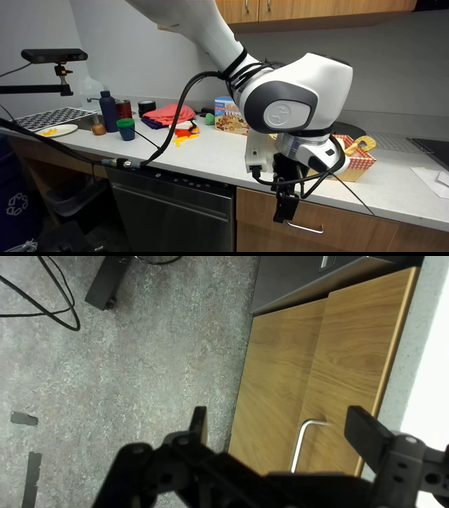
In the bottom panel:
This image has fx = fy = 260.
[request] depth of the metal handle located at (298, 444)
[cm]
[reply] 34.5 cm
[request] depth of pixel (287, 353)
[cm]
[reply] 53.8 cm
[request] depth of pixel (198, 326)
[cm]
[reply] 101.4 cm
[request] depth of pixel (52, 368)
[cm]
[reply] 98.4 cm
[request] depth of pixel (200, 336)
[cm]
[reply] 102.2 cm
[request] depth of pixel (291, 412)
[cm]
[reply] 47.2 cm
